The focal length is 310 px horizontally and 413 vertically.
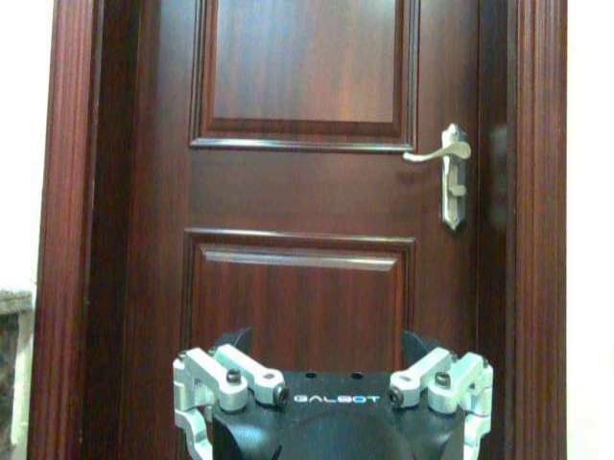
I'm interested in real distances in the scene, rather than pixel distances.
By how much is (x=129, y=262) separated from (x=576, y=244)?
2.586 feet

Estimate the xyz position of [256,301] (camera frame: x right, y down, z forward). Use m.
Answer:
(-0.110, 0.099, 0.610)

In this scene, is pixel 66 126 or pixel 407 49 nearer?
pixel 66 126

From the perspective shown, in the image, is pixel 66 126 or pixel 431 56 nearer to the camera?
pixel 66 126

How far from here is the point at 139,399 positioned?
0.612m

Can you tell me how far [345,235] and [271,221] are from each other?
14.7 cm

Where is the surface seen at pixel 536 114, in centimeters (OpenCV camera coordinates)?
(34.5, -13.8, 47.5)

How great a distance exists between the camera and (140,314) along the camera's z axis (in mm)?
618

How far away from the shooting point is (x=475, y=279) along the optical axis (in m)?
0.575

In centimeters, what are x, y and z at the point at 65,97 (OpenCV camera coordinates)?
(-42.5, -17.7, 52.9)

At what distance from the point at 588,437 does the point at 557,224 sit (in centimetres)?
24.6

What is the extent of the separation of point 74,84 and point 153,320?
0.347 metres

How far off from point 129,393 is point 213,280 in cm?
23.7

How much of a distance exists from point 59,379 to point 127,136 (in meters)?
0.343

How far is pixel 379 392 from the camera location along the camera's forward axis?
0.438 ft

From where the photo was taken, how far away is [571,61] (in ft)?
1.606

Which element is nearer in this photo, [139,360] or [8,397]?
[8,397]

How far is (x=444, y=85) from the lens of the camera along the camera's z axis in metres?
0.598

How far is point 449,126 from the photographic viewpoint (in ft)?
1.946

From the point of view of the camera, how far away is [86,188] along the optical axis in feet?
1.729

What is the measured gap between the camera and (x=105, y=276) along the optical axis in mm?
562
